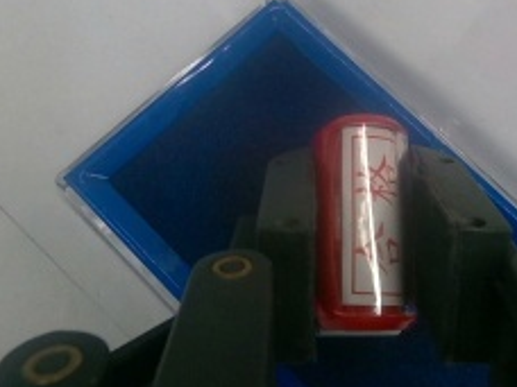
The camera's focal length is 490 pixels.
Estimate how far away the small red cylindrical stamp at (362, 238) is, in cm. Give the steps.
Real size ≈ 4.0 cm
Endpoints: (359, 116), (365, 331)
Size in the image = sqrt((365 - 359)^2 + (331 - 116)^2) = 215 px
Depth = focal length * real size / size in the image = 490 * 4.0 / 215 = 9.1 cm
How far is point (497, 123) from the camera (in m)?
0.166
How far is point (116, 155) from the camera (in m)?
0.135
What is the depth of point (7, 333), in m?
0.136
